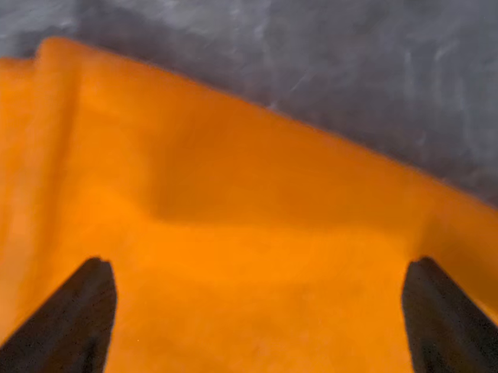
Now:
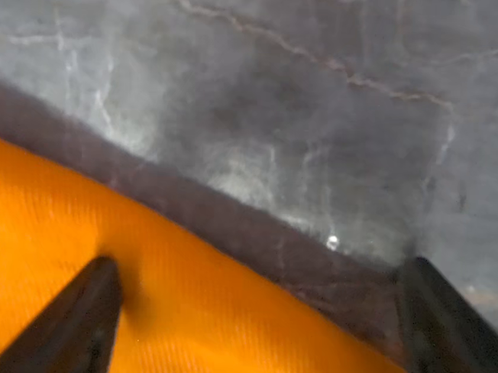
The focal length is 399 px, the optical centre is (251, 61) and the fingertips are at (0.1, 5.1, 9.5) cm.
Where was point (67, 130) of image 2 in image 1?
[234, 64]
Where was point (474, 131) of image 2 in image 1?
out of view
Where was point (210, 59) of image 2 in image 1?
out of view
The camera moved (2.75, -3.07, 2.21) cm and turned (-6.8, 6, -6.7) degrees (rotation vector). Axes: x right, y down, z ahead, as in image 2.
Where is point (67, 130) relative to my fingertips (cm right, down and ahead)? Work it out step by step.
In image 1: (234, 64)
Lens distortion: small
Corrected for the turn = (234, 64) rotated by (6.8, -6, 6.7) degrees = (194, 12)
Shift in x = 194 - 67 = 127 px
Pixels from centre = 194 - 251 = -57 px
Depth = (focal length · move right - pixels from centre · move ahead) / shift = (399 · 2.75 - (-57) · 2.21) / 127 = (1097.25 - (-125.97)) / 127 = 1223.22 / 127 = 9.6 cm
Right of the camera = (x - centre x) · depth / focal length = (67 - 251) · 9.6 / 399 = -4.4 cm
Down from the camera = (y - centre y) · depth / focal length = (130 - 61) · 9.6 / 399 = 1.7 cm
From the fingertips = (right, down, depth) - fingertips = (-4.4, 1.7, 9.6) - (0.1, 5.1, 9.5) = (-4.5, -3.4, 0.1) cm
Between the fingers? no
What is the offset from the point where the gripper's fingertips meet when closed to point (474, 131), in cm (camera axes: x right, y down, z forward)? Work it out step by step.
In image 1: out of view, so can't triangulate
Estimated depth ≈ 8.6 cm
Right of the camera = (x - centre x) · depth / focal length = (474 - 251) · 8.6 / 399 = 4.8 cm
Down from the camera = (y - centre y) · depth / focal length = (131 - 61) · 8.6 / 399 = 1.5 cm
From the fingertips = (right, down, depth) - fingertips = (4.8, 1.5, 8.6) - (0.1, 5.1, 9.5) = (4.7, -3.6, -0.9) cm
Between the fingers? no
